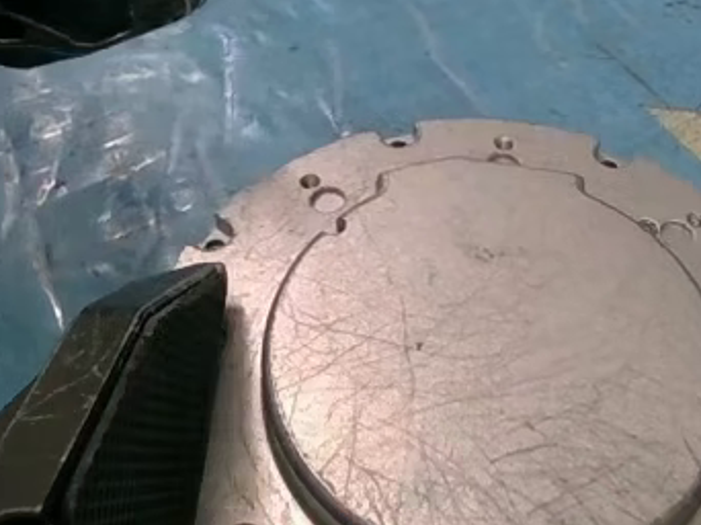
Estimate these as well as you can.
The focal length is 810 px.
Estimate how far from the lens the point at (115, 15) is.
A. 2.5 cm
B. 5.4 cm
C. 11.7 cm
C
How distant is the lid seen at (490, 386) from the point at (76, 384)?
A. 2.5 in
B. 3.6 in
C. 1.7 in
C
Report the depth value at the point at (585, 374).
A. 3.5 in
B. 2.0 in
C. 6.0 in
A
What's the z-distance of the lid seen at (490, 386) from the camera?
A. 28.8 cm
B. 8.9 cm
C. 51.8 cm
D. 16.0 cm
B
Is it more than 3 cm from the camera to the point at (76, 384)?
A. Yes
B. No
A
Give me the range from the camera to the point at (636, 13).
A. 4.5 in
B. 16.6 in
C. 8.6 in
C
